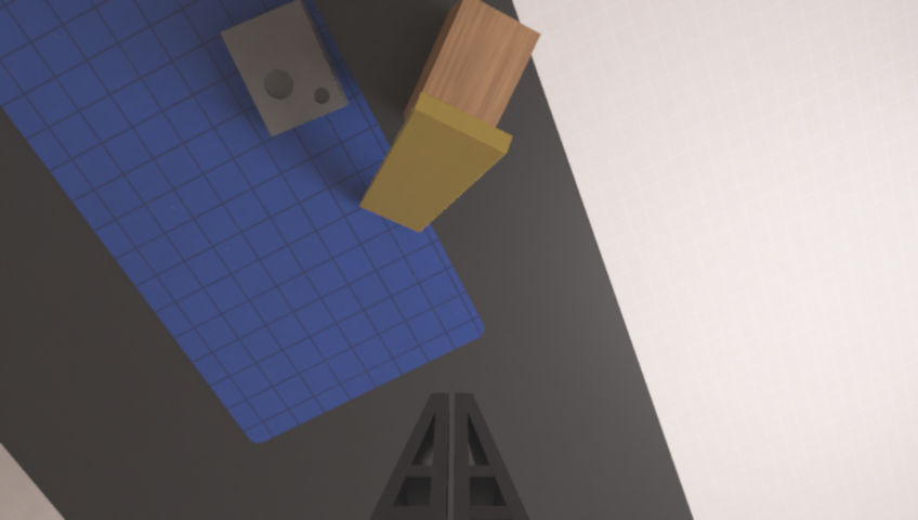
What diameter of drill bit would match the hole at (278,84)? around 0.9 in
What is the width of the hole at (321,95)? around 0.5 in
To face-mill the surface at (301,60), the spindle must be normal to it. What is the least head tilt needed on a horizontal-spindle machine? around 90 degrees
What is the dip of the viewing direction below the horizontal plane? around 71 degrees
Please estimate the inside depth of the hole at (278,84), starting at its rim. around 0.3 in
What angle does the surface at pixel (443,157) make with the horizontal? around 58 degrees
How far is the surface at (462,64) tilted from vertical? around 90 degrees
